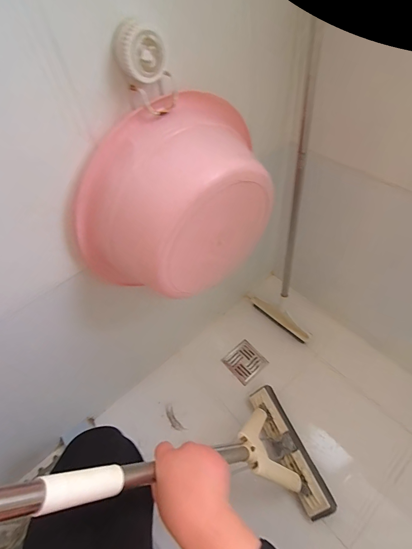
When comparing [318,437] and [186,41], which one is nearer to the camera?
[186,41]

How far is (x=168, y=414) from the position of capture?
817mm

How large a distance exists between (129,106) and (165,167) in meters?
0.101

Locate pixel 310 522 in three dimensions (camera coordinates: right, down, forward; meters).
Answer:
(0.227, 0.538, 0.635)

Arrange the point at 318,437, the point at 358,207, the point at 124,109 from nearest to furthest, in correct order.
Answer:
the point at 124,109
the point at 318,437
the point at 358,207

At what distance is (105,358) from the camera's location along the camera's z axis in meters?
0.721

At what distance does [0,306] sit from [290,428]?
693 millimetres

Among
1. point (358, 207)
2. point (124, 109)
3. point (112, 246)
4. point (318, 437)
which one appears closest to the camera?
point (124, 109)

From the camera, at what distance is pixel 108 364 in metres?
0.732

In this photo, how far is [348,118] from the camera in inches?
31.77

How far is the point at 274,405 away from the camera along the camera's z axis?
2.441 feet

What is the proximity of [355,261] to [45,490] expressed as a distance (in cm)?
85.0

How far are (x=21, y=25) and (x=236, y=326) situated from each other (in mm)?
842

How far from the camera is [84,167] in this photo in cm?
37.8

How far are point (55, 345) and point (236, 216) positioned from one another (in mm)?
442

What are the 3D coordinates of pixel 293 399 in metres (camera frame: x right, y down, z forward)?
(0.244, 0.349, 0.819)

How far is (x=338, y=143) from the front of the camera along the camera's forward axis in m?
0.838

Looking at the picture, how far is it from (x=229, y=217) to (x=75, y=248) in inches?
9.52

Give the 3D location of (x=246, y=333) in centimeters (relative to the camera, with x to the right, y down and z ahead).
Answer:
(13.0, 19.1, 94.8)

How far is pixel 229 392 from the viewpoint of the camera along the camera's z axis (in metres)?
0.842

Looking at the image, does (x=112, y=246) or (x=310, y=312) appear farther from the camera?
(x=310, y=312)

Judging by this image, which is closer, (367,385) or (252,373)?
(367,385)

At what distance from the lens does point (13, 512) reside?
211mm
